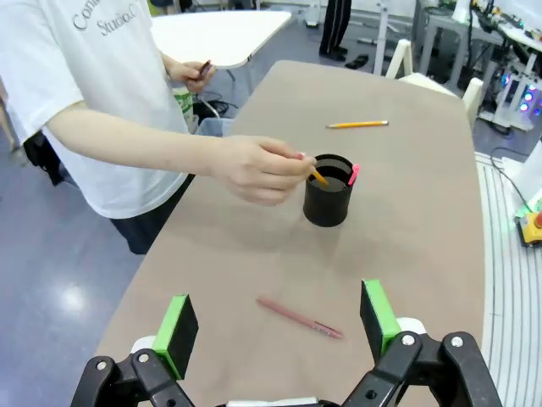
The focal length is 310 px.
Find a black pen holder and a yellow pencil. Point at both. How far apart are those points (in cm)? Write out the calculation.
Black pen holder: pixel (329, 193), depth: about 46.6 cm
Yellow pencil: pixel (356, 125), depth: about 69.5 cm
Difference across the image: about 21.1 cm
Depth difference = 69.5 - 46.6 = 22.9 cm
Total distance = sqrt(difference across the image^2 + depth difference^2) = sqrt(21.1^2 + 22.9^2) = 31.1 cm
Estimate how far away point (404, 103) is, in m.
0.75
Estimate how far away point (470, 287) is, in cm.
44.6
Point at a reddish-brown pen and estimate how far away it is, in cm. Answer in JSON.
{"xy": [301, 318], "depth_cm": 44.2}
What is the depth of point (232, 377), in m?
0.40
